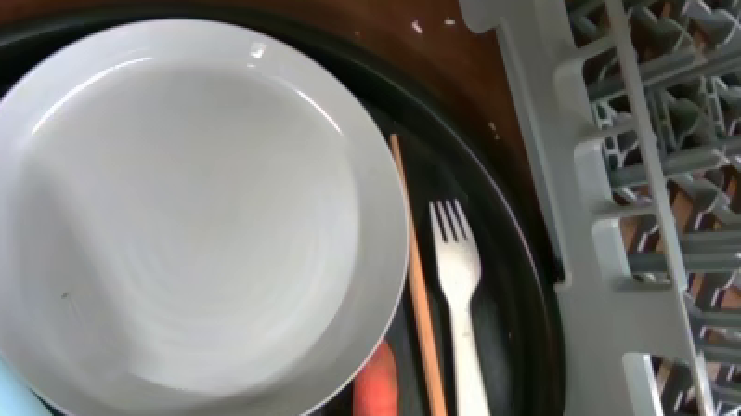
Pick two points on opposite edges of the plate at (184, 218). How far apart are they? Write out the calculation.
True size ≈ 18.5 cm
Edges: (26, 75), (340, 389)
Apparent size = sqrt((340 - 26)^2 + (389 - 75)^2) = 444 px
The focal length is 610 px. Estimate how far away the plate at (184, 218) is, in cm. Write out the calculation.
Depth = focal length * true size / apparent size = 610 * 18.5 / 444 = 25.4 cm
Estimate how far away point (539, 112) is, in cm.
31.6
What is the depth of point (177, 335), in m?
0.27
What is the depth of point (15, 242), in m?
0.24
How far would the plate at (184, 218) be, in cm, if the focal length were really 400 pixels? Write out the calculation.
Depth = focal length * true size / apparent size = 400 * 18.5 / 444 = 16.7 cm
